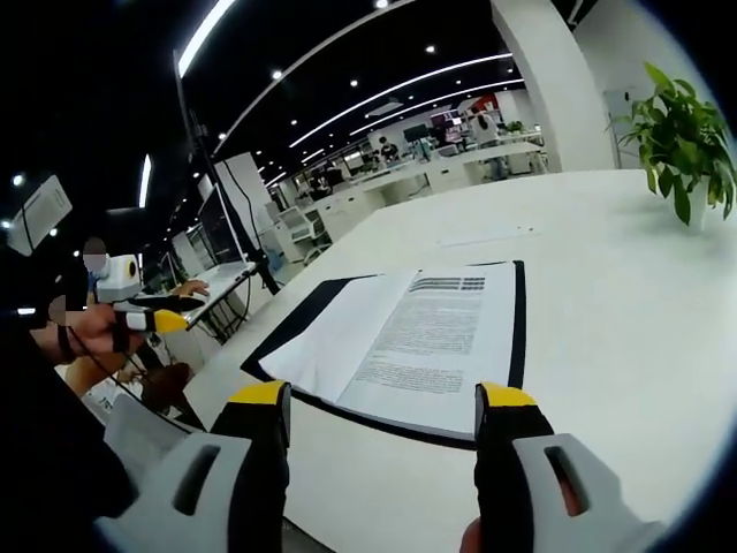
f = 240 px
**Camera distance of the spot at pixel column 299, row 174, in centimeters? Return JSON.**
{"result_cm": 520.9}

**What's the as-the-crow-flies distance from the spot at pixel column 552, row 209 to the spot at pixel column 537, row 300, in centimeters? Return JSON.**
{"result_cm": 38.3}

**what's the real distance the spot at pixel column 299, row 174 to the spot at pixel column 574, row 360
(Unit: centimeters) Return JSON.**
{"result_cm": 604.3}

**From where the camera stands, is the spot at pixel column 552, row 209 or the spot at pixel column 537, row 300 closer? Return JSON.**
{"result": "spot at pixel column 537, row 300"}

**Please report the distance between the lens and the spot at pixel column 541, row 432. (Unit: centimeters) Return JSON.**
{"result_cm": 7.8}

